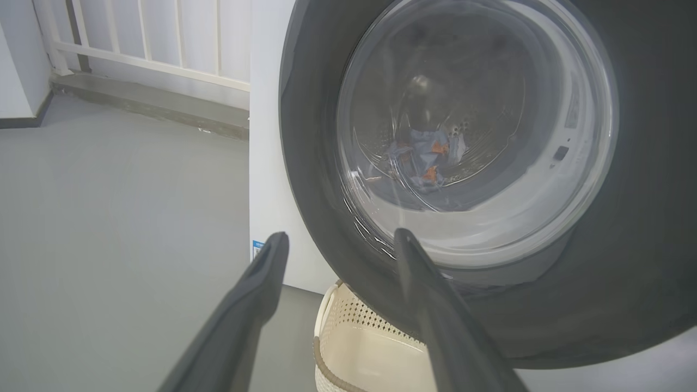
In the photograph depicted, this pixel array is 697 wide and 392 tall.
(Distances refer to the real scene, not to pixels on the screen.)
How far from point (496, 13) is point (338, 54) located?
0.202 m

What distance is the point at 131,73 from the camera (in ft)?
4.010

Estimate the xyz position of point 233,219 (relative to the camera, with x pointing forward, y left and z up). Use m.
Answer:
(0.820, 0.367, -0.032)

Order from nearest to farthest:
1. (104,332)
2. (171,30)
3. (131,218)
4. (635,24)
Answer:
(635,24)
(104,332)
(131,218)
(171,30)

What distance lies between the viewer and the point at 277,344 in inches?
21.05

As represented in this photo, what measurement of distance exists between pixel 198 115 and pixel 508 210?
1.280m

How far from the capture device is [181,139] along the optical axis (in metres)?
1.201

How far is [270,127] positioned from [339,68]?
146mm

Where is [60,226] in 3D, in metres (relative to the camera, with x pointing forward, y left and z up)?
(0.653, 0.770, -0.043)

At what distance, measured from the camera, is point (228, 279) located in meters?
0.640

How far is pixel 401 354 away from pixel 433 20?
24.29 inches

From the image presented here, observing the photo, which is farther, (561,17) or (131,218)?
(131,218)

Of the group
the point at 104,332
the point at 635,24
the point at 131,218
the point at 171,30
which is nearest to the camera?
the point at 635,24

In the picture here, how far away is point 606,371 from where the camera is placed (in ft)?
2.091

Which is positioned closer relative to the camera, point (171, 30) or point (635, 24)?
point (635, 24)

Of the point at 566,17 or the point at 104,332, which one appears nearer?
the point at 566,17

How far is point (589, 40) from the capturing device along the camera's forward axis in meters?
0.290

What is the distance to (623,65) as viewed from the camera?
0.292 m

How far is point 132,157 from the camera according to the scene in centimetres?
98.6

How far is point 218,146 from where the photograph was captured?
1183 mm

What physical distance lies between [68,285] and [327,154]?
63.9 centimetres

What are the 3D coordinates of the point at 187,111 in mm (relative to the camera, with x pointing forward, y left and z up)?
(1180, 750, 449)

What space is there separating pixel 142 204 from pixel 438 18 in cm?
90.8
